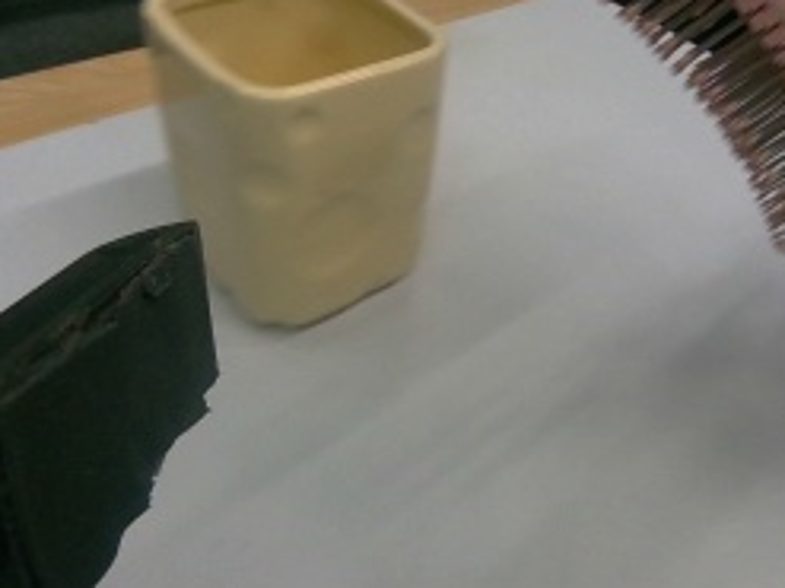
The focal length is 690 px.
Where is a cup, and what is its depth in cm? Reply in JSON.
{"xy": [297, 138], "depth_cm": 21.0}
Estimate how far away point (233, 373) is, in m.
0.256
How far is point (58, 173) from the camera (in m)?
0.322
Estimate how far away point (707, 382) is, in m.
0.288
